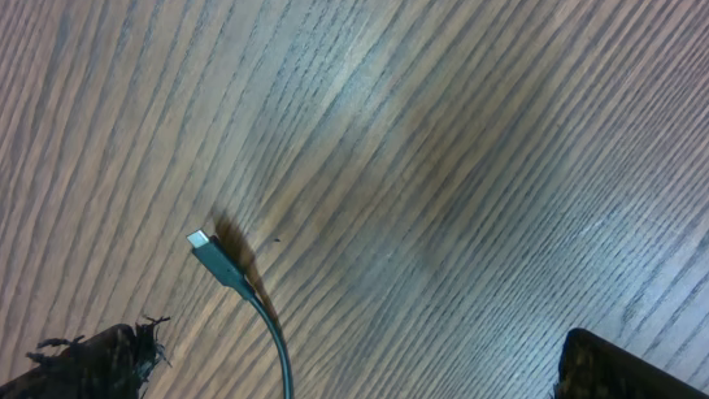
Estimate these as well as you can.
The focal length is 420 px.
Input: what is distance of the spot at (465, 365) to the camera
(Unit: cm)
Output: 20.4 centimeters.
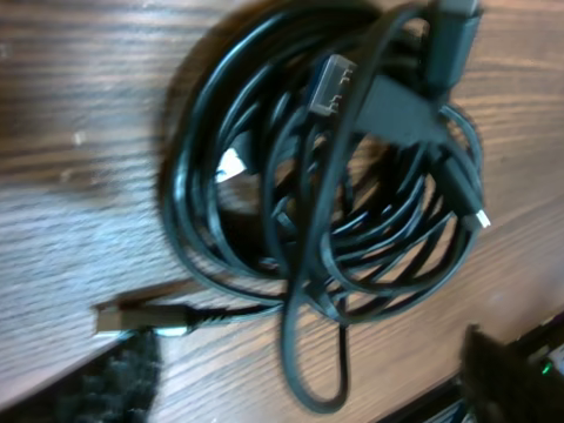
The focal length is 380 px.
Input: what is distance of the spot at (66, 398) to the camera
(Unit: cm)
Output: 6.8 centimeters.
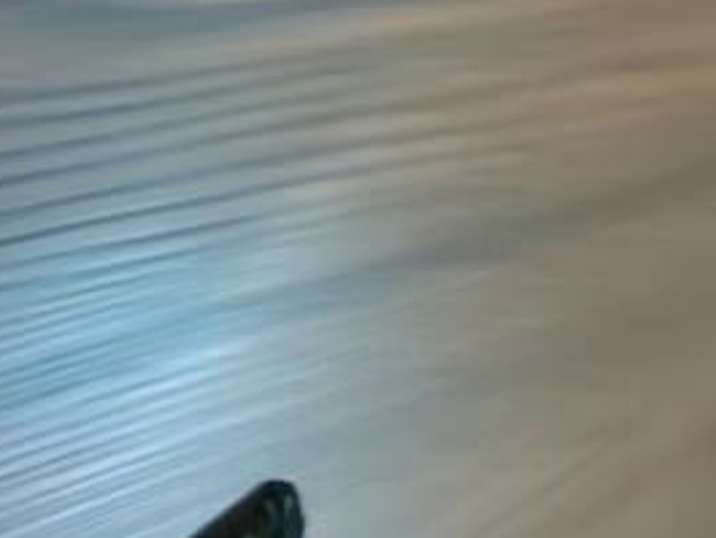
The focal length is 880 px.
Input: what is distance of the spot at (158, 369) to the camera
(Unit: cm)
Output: 19.1 centimeters.
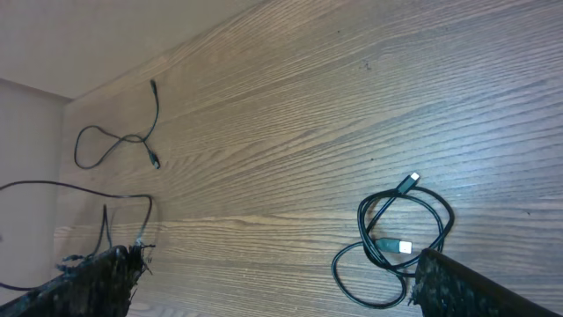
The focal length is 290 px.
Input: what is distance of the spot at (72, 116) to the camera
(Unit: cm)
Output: 85.8 centimeters.
